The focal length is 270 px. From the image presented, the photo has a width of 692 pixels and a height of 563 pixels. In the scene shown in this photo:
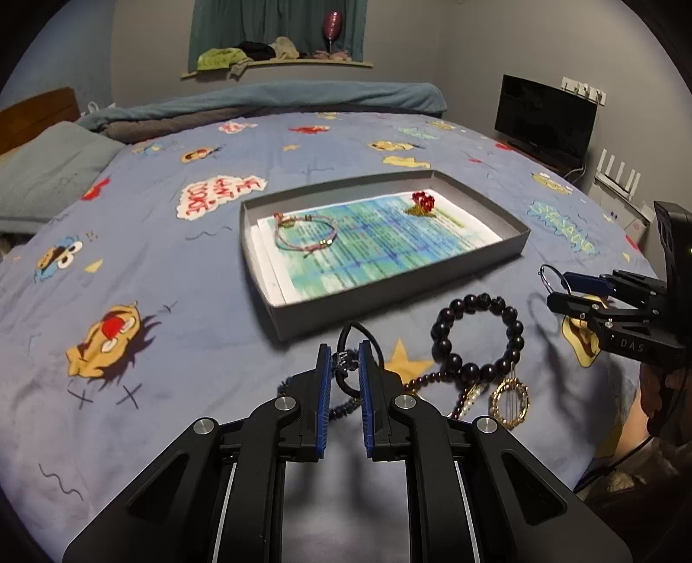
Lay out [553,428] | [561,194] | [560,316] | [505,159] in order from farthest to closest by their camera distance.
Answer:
[505,159], [561,194], [560,316], [553,428]

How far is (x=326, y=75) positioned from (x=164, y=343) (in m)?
2.433

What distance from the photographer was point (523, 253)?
0.278 meters

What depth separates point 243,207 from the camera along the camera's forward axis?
0.289m

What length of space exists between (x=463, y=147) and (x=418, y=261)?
0.637 metres

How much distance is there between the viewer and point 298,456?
0.200 ft

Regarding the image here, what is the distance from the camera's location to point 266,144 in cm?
58.6

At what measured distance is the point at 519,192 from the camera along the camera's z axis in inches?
17.26

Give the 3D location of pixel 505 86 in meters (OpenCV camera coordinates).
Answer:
(1.050, -1.316, 1.145)

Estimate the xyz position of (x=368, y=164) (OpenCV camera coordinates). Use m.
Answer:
(0.043, -0.232, 0.470)

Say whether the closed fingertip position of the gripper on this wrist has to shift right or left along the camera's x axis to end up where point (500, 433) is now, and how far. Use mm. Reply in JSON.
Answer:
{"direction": "right", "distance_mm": 43}

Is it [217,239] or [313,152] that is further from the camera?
[313,152]

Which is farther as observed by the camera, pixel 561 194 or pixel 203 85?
pixel 203 85

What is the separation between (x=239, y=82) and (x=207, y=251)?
85.83 inches

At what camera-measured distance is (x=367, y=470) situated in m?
0.132

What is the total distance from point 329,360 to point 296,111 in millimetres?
1193

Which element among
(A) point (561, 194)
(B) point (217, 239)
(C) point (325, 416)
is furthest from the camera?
(A) point (561, 194)

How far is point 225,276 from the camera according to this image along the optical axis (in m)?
0.239

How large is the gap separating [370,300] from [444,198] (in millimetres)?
262

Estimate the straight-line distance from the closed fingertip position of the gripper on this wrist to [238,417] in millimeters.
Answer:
82

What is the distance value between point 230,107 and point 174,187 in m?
0.748

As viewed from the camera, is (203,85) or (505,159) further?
(203,85)

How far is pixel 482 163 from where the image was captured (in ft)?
1.844

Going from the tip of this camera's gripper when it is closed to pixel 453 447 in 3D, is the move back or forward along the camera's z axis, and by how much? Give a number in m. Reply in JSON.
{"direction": "back", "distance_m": 0.071}

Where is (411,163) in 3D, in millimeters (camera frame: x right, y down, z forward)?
(132, -250, 490)

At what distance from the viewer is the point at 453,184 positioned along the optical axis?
0.351m

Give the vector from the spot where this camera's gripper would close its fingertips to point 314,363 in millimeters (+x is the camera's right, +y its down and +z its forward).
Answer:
(-22, 19, 47)
